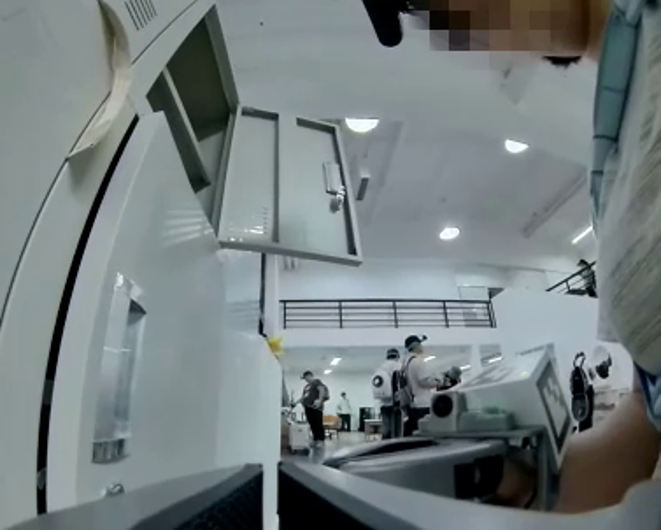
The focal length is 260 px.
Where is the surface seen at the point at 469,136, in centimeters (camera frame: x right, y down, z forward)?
(224.5, -212.4, 423.0)

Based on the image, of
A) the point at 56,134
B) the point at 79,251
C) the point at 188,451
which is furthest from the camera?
the point at 188,451

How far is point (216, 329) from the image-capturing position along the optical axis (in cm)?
34.3

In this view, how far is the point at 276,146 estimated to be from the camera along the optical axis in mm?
587

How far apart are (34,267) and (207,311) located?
248mm

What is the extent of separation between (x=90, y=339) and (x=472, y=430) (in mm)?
238

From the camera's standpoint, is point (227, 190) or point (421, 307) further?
point (421, 307)

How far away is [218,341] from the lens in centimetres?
34.4

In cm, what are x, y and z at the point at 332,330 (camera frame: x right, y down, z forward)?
(6.4, 136.0, 547.8)

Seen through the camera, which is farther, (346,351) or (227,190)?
(346,351)

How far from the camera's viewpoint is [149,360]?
0.526 ft

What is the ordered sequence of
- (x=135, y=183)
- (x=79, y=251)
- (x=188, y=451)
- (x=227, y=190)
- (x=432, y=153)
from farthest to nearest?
(x=432, y=153) → (x=227, y=190) → (x=188, y=451) → (x=135, y=183) → (x=79, y=251)

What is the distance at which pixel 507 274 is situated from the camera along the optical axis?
6358mm

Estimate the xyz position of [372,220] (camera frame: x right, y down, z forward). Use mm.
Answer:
(802, -856, 5282)

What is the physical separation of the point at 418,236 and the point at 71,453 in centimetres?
601.1

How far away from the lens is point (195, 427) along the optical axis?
0.751ft

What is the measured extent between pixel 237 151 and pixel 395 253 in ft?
18.537

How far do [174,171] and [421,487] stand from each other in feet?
0.977

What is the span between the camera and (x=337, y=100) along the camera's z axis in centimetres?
152.1

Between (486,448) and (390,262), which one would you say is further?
(390,262)

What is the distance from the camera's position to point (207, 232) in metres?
0.327

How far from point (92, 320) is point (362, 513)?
0.496 feet

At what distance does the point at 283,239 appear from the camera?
0.457m
